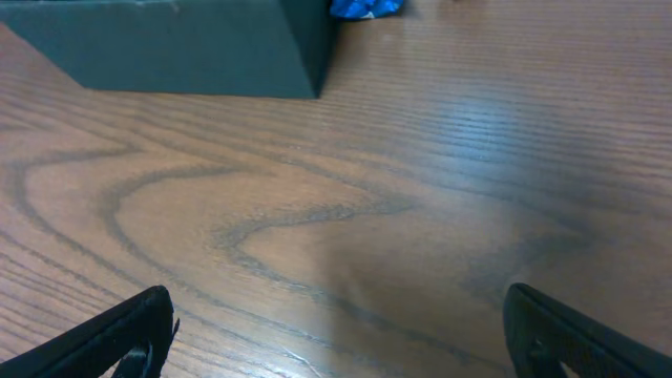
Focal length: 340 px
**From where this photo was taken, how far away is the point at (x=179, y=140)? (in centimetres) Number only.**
23.7

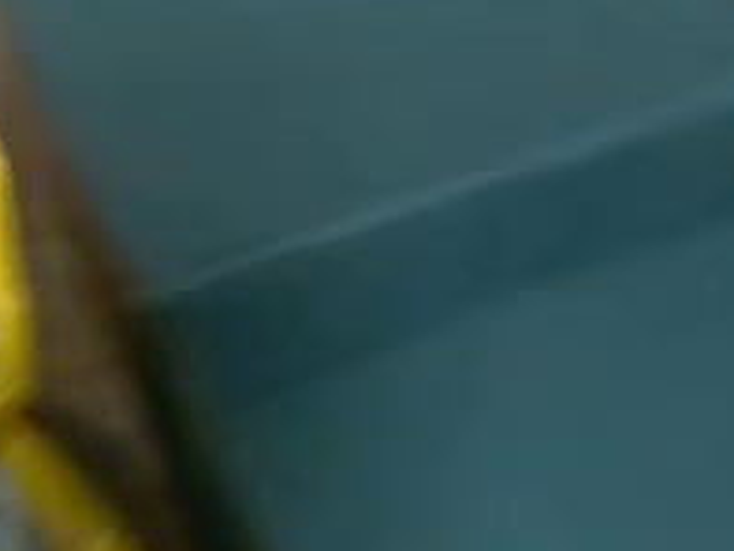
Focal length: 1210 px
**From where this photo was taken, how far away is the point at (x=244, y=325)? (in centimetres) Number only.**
26.4

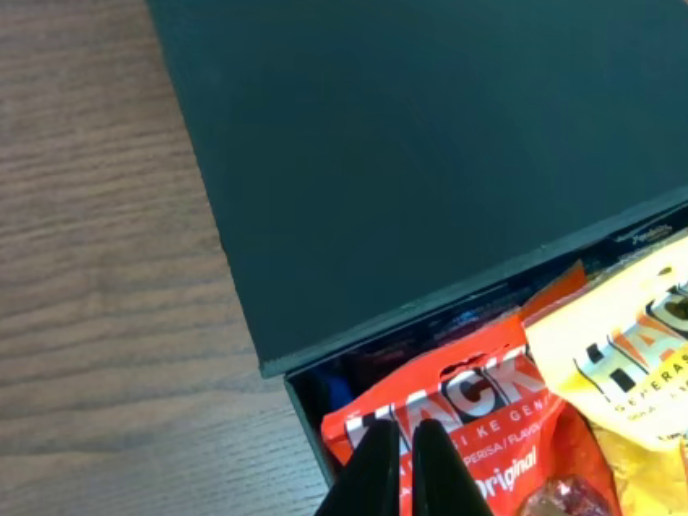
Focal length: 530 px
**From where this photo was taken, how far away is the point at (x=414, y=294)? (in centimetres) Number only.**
16.2

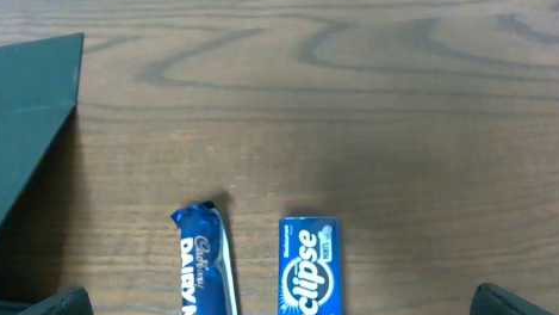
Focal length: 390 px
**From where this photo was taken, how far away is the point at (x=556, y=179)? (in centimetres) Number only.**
27.0

